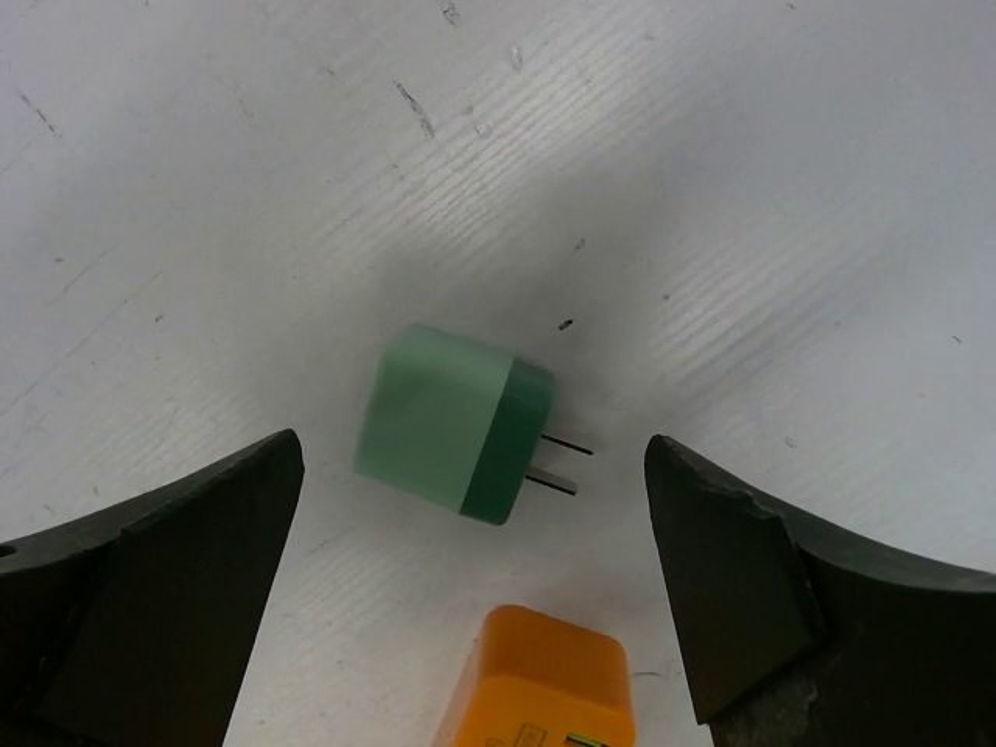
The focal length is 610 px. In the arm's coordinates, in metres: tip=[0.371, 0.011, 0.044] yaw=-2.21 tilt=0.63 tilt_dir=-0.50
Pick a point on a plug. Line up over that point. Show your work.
Plug: at (545, 680)
Going straight down, the gripper lands at: (475, 443)
Gap right in the picture ~ 0.019 m
Gap up in the picture ~ -0.071 m
Picture right, in the arm's axes = (cos(yaw), sin(yaw)) = (cos(-2.21), sin(-2.21)) = (-0.597, -0.803)
Picture up, in the arm's axes = (-sin(yaw), cos(yaw)) = (0.803, -0.597)
Move = gap right * picture right + gap up * picture up = 0.019 * (-0.597, -0.803) + (-0.071) * (0.803, -0.597) = (-0.068, 0.027) m
Goal = tip + move = (0.371, 0.011) + (-0.068, 0.027) = (0.303, 0.038) m
Distance to move = sqrt((-0.068)**2 + 0.027**2) = 0.073 m
Lined up before moving (within 0.02 m)? 0.073 >= 0.02, so no
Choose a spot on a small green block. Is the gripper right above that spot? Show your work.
Small green block: at (458, 408)
Going straight down, the gripper lands at: (475, 443)
Gap right in the picture ~ -0.004 m
Gap up in the picture ~ 0.009 m
Picture right, in the arm's axes = (cos(yaw), sin(yaw)) = (cos(-2.21), sin(-2.21)) = (-0.597, -0.803)
Picture up, in the arm's axes = (-sin(yaw), cos(yaw)) = (0.803, -0.597)
Move = gap right * picture right + gap up * picture up = -0.004 * (-0.597, -0.803) + 0.009 * (0.803, -0.597) = (0.010, -0.002) m
Goal = tip + move = (0.371, 0.011) + (0.010, -0.002) = (0.381, 0.009) m
Distance to move = sqrt(0.010**2 + (-0.002)**2) = 0.010 m
Lined up (within 0.02 m)? 0.010 < 0.02, so yes
